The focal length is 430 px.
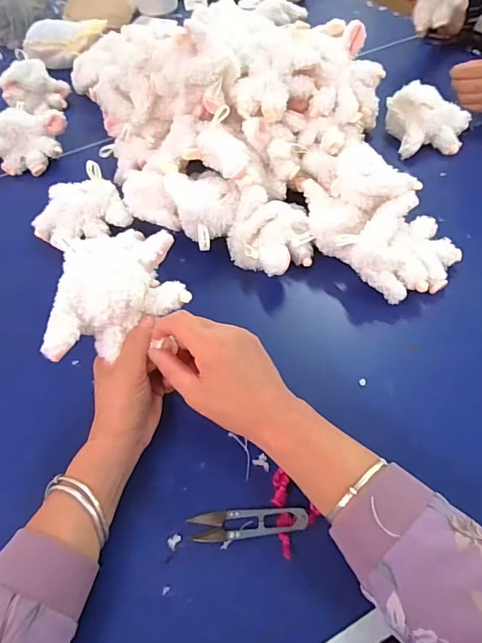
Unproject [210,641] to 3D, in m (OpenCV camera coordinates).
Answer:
(-0.024, 0.246, 0.339)

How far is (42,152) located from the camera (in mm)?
667

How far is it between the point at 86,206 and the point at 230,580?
1.541ft

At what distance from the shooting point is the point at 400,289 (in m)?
0.477

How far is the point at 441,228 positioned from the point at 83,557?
53.5 centimetres

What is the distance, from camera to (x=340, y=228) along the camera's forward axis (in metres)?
0.502

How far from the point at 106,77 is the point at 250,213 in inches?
10.92

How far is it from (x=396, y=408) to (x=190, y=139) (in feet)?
1.337

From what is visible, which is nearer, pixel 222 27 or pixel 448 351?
pixel 448 351

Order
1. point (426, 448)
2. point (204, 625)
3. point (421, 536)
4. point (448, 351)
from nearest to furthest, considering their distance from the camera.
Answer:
1. point (421, 536)
2. point (204, 625)
3. point (426, 448)
4. point (448, 351)

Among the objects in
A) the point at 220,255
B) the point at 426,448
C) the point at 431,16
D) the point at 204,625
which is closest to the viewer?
the point at 204,625

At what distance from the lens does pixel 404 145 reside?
0.635 meters

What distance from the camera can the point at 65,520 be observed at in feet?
1.144

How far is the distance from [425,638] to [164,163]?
0.544 meters

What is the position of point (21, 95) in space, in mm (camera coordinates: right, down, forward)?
(-376, -389, 725)

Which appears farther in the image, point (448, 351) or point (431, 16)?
point (431, 16)

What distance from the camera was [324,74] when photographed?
548 mm

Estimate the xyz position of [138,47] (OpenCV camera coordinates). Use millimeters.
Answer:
(-139, -372, 571)

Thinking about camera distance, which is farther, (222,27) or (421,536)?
(222,27)

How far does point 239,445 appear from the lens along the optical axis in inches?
16.53

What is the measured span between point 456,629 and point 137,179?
0.556 m

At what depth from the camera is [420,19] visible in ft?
2.304

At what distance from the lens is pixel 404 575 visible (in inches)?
11.86
